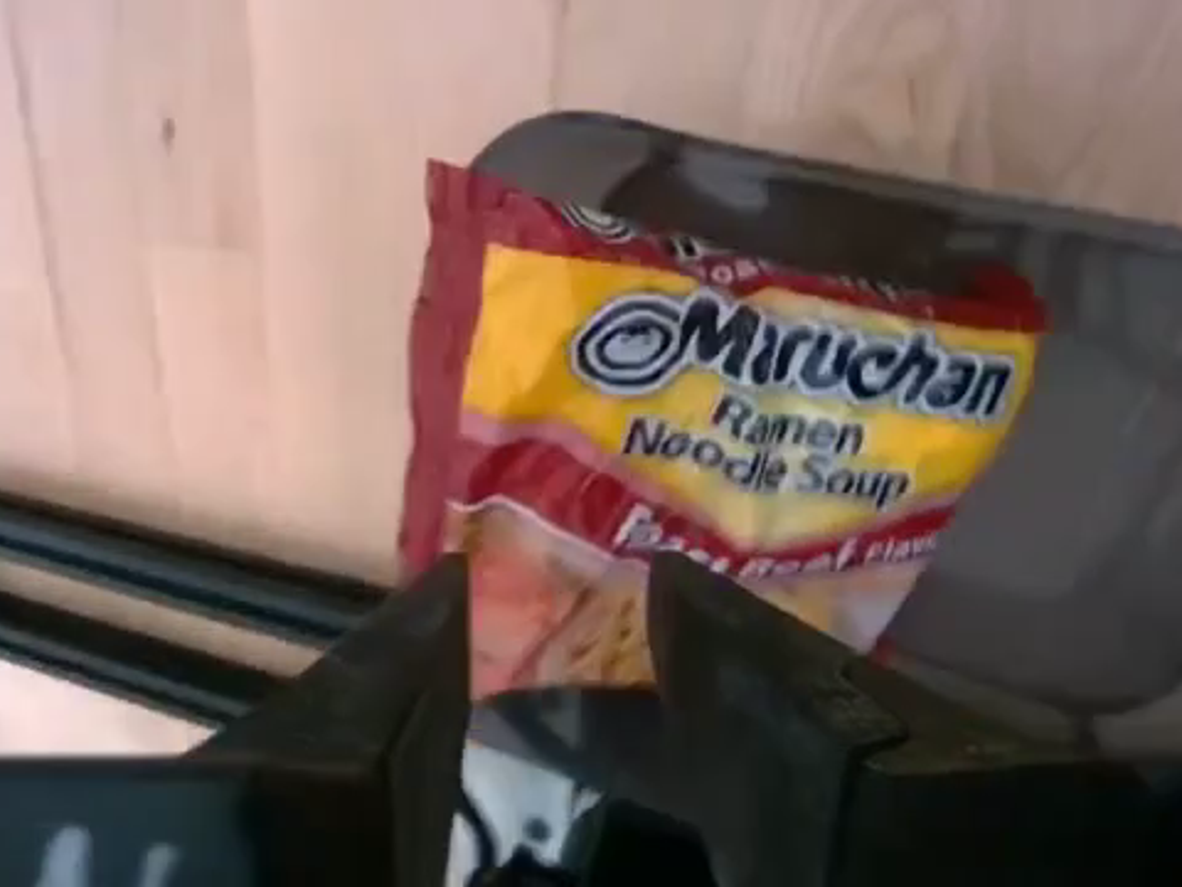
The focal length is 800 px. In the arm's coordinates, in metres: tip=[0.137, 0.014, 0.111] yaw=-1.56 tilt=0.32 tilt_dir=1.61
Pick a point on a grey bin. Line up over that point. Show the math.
Grey bin: at (1148, 469)
Where the gripper would land: (616, 479)
Offset right in the image ≈ 0.116 m
Offset up in the image ≈ -0.016 m
Image right, in the arm's axes = (cos(yaw), sin(yaw)) = (cos(-1.56), sin(-1.56)) = (0.011, -1.000)
Image up, in the arm's axes = (-sin(yaw), cos(yaw)) = (1.000, 0.011)
Move = offset right × image right + offset up × image up = 0.116 × (0.011, -1.000) + (-0.016) × (1.000, 0.011) = (-0.015, -0.116) m
Goal = tip + move = (0.137, 0.014) + (-0.015, -0.116) = (0.122, -0.102) m
Distance to move = √((-0.015)² + (-0.116)²) = 0.117 m
Lined up already (within 0.02 m)? 0.117 ≥ 0.02, so no
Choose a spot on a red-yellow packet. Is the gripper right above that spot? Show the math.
Red-yellow packet: at (717, 469)
Where the gripper would land: (616, 479)
Offset right in the image ≈ 0.018 m
Offset up in the image ≈ 0.002 m
Image right, in the arm's axes = (cos(yaw), sin(yaw)) = (cos(-1.56), sin(-1.56)) = (0.011, -1.000)
Image up, in the arm's axes = (-sin(yaw), cos(yaw)) = (1.000, 0.011)
Move = offset right × image right + offset up × image up = 0.018 × (0.011, -1.000) + 0.002 × (1.000, 0.011) = (0.002, -0.018) m
Goal = tip + move = (0.137, 0.014) + (0.002, -0.018) = (0.139, -0.004) m
Distance to move = √(0.002² + (-0.018)²) = 0.018 m
Lined up (within 0.02 m)? 0.018 < 0.02, so yes
